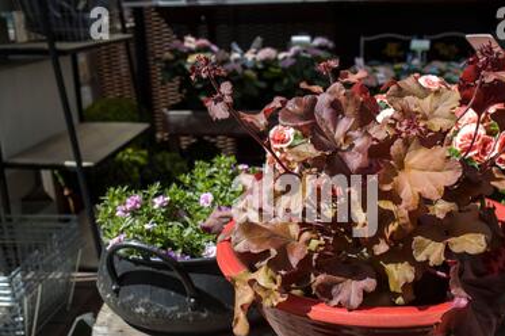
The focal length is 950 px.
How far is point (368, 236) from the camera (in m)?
1.082
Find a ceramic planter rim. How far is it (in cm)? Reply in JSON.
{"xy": [366, 313], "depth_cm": 106.8}
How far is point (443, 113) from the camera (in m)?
1.128
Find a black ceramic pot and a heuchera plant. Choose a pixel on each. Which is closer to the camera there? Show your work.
Black ceramic pot: at (165, 291), depth ≈ 138.8 cm
Heuchera plant: at (412, 194), depth ≈ 104.9 cm
Comparison: 104.9 < 138.8
Answer: heuchera plant
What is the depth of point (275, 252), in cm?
111.9
